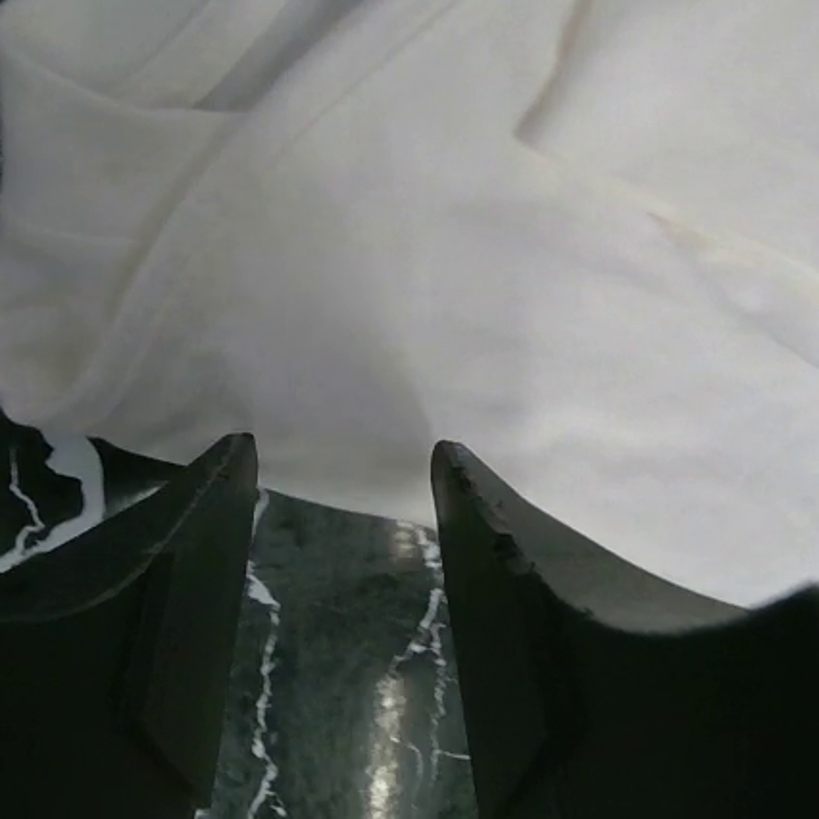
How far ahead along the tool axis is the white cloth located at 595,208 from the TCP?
4.9cm more.
